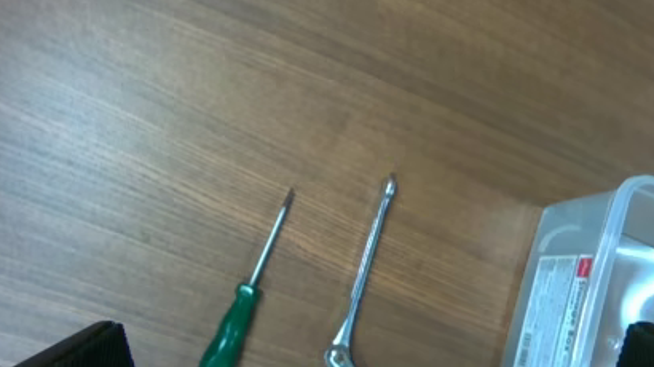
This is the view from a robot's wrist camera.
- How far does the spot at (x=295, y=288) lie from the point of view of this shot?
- 340 millimeters
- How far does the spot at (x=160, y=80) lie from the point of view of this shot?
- 342 millimeters
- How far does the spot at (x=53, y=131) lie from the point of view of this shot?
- 328 millimeters
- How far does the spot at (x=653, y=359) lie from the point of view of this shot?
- 81 millimeters
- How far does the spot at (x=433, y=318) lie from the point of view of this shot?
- 352 millimeters
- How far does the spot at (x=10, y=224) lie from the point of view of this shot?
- 318 millimeters
